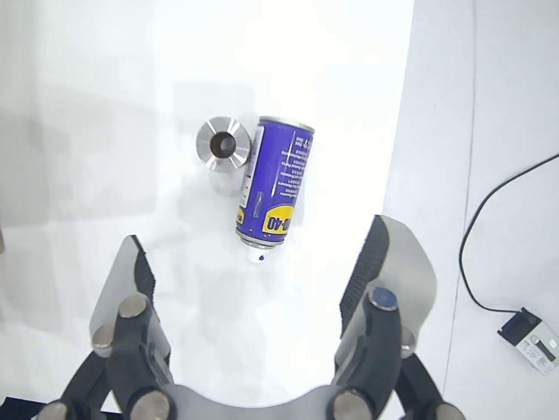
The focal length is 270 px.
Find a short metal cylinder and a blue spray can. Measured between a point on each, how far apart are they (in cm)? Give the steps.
Short metal cylinder: at (223, 142), depth ≈ 19.5 cm
Blue spray can: at (280, 149), depth ≈ 19.7 cm
Difference in the image plane ≈ 4.2 cm
Depth difference = 19.7 − 19.5 = 0.2 cm
Straight-line distance = √(difference in the image plane² + depth difference²) = √(4.2² + 0.2²) = 4.2 cm
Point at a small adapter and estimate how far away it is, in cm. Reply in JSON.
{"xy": [525, 330], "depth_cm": 85.3}
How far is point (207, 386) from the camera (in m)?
0.303
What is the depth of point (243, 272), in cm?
26.8
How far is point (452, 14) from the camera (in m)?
0.709
